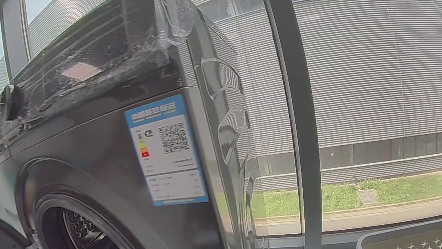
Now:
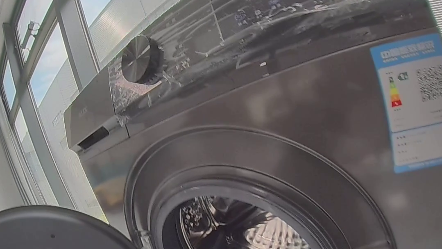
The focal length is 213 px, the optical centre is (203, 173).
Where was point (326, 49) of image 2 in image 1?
[99, 111]
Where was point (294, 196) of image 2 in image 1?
[106, 213]
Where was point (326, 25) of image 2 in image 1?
[97, 94]
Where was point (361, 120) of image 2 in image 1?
[126, 164]
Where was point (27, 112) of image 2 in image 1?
out of view
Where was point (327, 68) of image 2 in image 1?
[101, 125]
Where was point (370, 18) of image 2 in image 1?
[125, 86]
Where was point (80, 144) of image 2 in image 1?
out of view
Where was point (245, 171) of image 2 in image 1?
[75, 191]
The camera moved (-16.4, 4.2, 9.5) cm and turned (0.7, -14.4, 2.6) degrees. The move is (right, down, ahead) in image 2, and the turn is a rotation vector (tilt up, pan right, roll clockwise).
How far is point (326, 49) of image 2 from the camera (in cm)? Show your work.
In image 1: (99, 111)
Lens distortion: too large to triangulate
Estimated depth ≈ 14.8 cm
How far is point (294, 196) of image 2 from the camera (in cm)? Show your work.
In image 1: (106, 213)
Lens distortion: too large to triangulate
Estimated depth ≈ 22.6 cm
